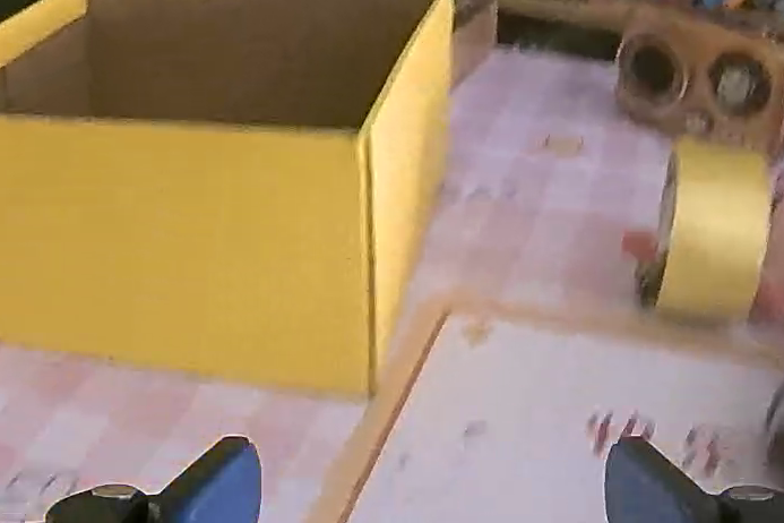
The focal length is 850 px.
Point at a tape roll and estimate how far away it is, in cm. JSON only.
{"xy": [709, 231], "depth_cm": 34.4}
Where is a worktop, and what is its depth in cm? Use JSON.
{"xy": [517, 520], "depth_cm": 29.0}
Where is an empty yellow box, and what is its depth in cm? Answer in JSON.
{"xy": [144, 225], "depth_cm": 30.9}
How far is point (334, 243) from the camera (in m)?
0.302
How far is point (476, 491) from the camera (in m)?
0.302
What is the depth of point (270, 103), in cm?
50.3
